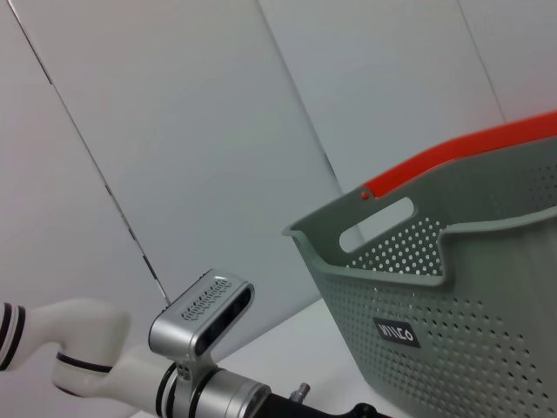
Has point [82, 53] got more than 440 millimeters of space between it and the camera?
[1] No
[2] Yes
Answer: [2]
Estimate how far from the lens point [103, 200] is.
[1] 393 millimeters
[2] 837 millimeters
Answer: [2]
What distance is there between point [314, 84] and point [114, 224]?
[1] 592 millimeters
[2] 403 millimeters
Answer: [2]
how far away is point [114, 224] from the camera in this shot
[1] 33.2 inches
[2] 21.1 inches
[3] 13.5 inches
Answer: [1]
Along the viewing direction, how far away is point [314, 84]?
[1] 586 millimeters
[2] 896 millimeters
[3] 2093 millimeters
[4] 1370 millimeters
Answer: [2]
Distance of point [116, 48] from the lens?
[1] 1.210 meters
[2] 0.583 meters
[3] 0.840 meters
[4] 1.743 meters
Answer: [3]
